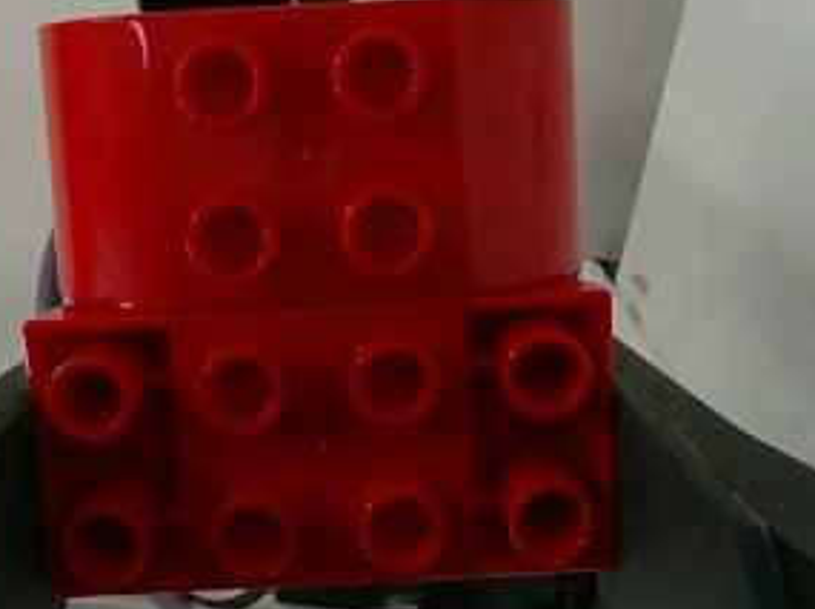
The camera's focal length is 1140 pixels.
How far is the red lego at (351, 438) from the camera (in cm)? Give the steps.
True size ~ 6.2 cm
Endpoints: (41, 454), (609, 425)
Size in pixels = sqrt((609 - 41)**2 + (454 - 425)**2) = 569 px
Distance = focal length * true size / size in pixels = 1140 * 6.2 / 569 = 12.4 cm
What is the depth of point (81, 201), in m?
0.122
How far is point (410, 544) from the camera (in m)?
0.120
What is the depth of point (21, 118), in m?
0.697
